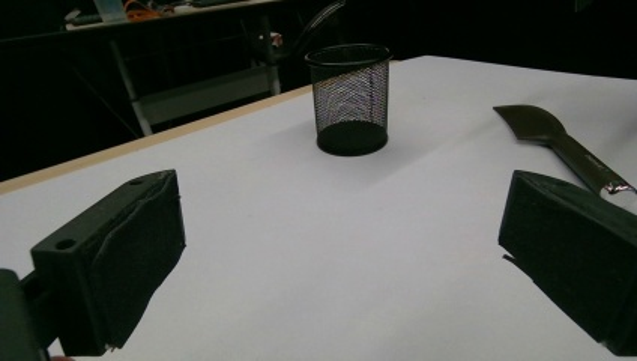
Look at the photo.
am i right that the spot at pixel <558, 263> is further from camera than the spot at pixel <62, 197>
No

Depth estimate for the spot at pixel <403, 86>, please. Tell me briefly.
The depth of the spot at pixel <403, 86> is 53.8 centimeters.

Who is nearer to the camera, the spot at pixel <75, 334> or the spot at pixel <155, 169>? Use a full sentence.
Between the spot at pixel <75, 334> and the spot at pixel <155, 169>, the lens is nearest to the spot at pixel <75, 334>.

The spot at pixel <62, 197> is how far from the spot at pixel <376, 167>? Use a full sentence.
The direct distance between the spot at pixel <376, 167> and the spot at pixel <62, 197> works out to 32.6 centimeters.

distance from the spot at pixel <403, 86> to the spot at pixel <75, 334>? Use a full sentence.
The actual distance between the spot at pixel <403, 86> and the spot at pixel <75, 334> is close to 54.5 centimeters.

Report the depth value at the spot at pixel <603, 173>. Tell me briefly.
The depth of the spot at pixel <603, 173> is 25.0 centimeters.

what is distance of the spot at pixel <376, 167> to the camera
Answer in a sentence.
The camera's distance to the spot at pixel <376, 167> comes out to 33.0 centimeters.

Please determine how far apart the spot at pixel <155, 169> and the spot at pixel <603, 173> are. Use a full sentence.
The spot at pixel <155, 169> and the spot at pixel <603, 173> are 42.5 centimeters apart.

